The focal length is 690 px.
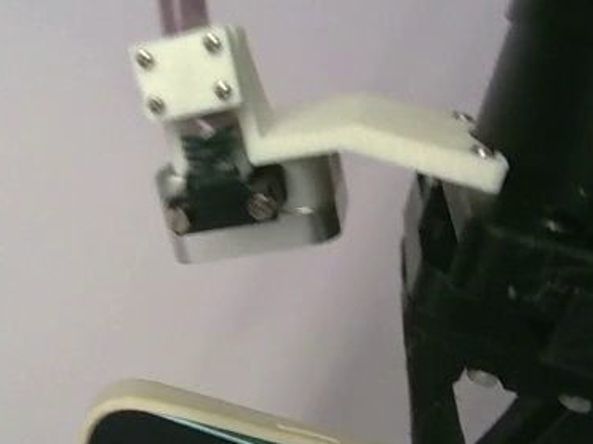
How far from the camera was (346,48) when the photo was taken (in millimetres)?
535

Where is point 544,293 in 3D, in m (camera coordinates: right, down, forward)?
(0.045, 0.013, 0.128)

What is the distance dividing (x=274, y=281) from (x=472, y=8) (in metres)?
0.273

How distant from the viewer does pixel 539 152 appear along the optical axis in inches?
5.53

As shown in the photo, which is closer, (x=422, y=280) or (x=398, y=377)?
(x=422, y=280)

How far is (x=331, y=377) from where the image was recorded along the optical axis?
502 millimetres

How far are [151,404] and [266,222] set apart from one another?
5.8 cm

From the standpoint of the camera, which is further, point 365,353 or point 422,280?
point 365,353

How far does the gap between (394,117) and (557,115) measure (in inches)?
1.39

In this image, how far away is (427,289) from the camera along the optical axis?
0.482 ft

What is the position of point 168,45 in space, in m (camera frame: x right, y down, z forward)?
(-0.025, -0.034, 0.136)

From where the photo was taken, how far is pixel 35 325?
464mm

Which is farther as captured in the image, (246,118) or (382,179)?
(382,179)

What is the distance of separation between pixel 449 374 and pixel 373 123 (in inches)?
2.26

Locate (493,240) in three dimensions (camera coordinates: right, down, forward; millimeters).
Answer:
(35, 3, 127)

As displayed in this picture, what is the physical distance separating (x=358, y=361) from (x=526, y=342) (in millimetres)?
376

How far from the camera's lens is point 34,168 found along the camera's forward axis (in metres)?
0.479

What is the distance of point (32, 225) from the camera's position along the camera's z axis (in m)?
0.473

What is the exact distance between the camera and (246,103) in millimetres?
145

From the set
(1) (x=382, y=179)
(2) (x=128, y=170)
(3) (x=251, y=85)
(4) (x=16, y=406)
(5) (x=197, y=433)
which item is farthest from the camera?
(1) (x=382, y=179)

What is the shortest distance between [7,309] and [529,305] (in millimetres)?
413

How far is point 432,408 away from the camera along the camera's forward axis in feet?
0.528

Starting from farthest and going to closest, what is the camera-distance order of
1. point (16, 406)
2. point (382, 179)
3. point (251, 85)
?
1. point (382, 179)
2. point (16, 406)
3. point (251, 85)
